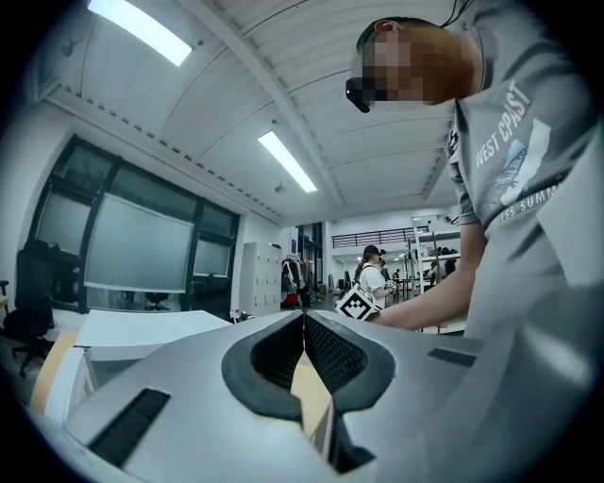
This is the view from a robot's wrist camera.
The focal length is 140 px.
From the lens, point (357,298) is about 0.282 m away.
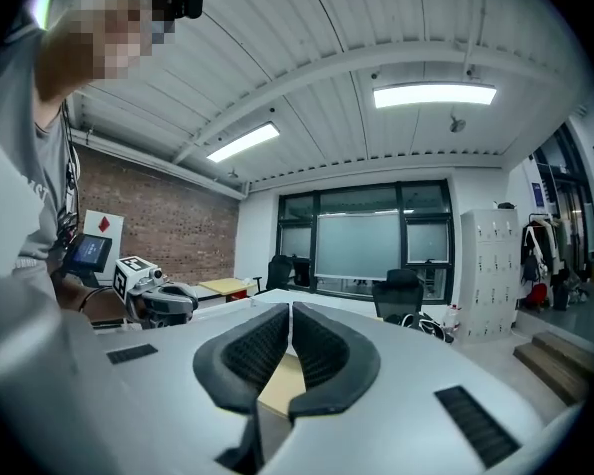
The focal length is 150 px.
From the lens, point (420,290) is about 1.165 m away.
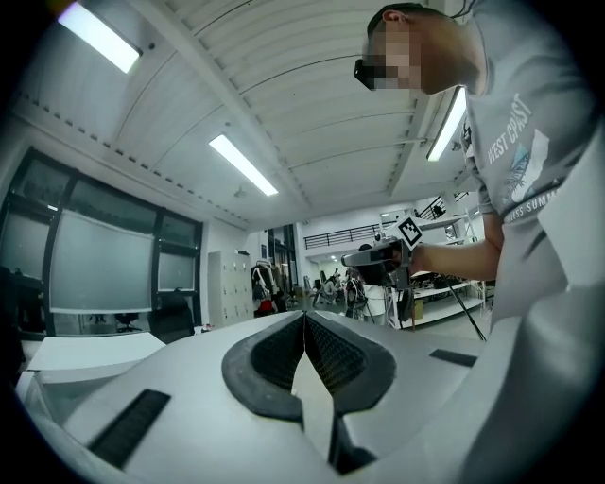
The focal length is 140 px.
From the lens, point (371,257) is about 0.276 m away.
